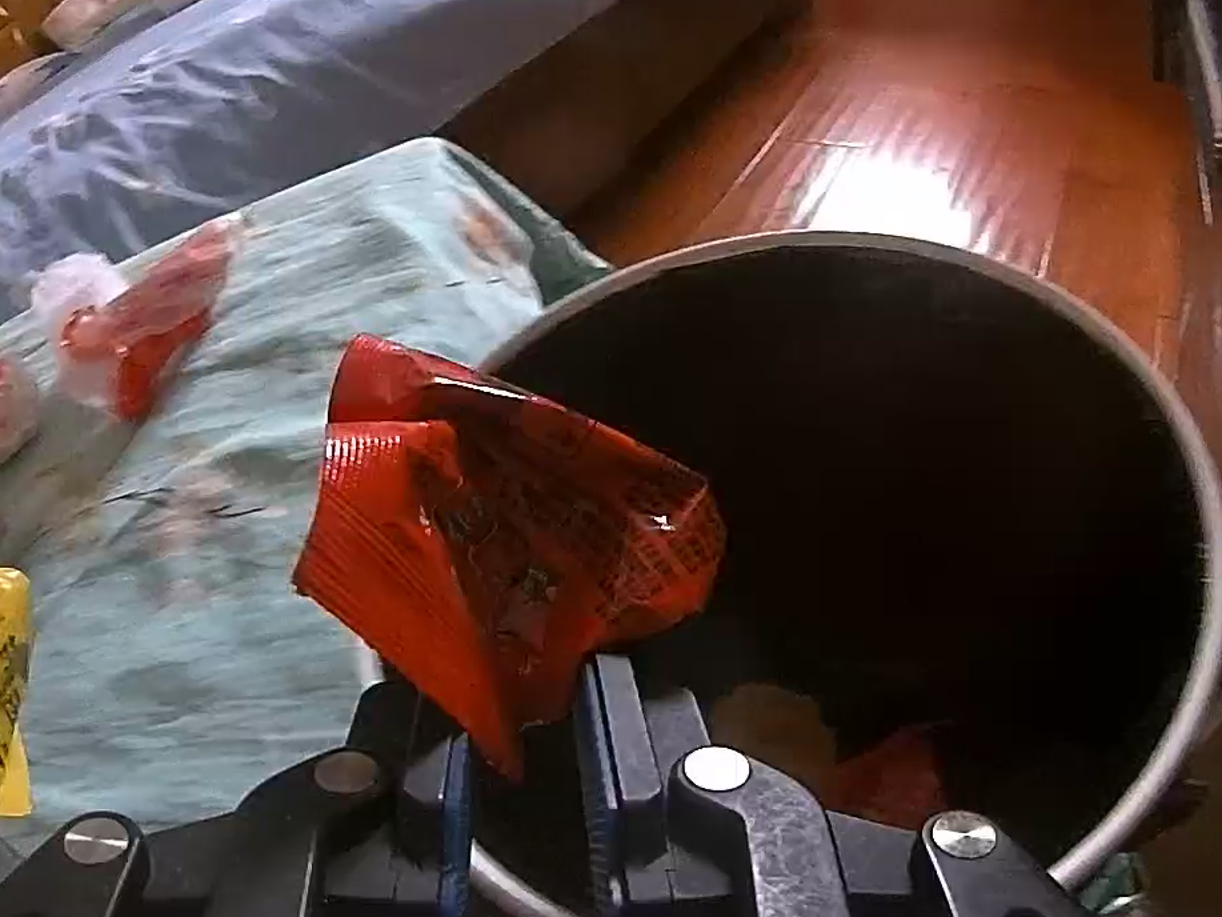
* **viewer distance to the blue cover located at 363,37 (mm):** 806
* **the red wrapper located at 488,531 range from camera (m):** 0.11
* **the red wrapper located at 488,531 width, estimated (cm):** 4
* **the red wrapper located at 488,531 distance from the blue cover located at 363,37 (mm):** 824
